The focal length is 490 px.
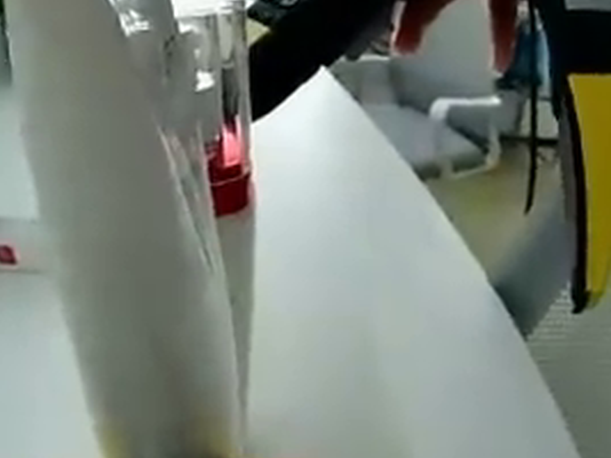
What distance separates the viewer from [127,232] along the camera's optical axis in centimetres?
6.0

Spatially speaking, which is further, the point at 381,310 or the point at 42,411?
the point at 381,310

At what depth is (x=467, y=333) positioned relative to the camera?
0.255 meters

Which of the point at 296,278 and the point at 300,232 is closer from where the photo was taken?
the point at 296,278

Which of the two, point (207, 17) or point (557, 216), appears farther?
point (557, 216)

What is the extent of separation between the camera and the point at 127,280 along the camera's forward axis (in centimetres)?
6.2

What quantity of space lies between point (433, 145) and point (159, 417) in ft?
4.477

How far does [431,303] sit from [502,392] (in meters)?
0.071

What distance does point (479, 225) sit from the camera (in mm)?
1634

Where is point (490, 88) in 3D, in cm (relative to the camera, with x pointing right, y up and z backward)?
(61.2, 43.2, -142.3)

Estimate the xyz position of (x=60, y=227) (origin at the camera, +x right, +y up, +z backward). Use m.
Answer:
(-0.032, 0.000, -0.059)

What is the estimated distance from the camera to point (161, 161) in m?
0.061

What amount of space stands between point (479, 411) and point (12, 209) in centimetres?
34.8

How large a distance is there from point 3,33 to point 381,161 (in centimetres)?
70.8

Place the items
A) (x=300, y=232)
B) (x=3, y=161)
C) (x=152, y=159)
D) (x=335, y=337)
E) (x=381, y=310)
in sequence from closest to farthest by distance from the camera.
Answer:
(x=152, y=159) → (x=335, y=337) → (x=381, y=310) → (x=300, y=232) → (x=3, y=161)

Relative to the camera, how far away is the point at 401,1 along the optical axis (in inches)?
6.83

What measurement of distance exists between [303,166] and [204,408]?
34.4 cm

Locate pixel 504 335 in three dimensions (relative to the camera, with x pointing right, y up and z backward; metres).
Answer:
(0.116, -0.057, -0.255)

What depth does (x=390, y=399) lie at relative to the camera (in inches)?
8.43

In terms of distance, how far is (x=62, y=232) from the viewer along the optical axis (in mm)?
59

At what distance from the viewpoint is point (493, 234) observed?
5.225ft

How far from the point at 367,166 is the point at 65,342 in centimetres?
29.1

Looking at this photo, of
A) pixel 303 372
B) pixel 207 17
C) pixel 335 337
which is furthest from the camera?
pixel 335 337
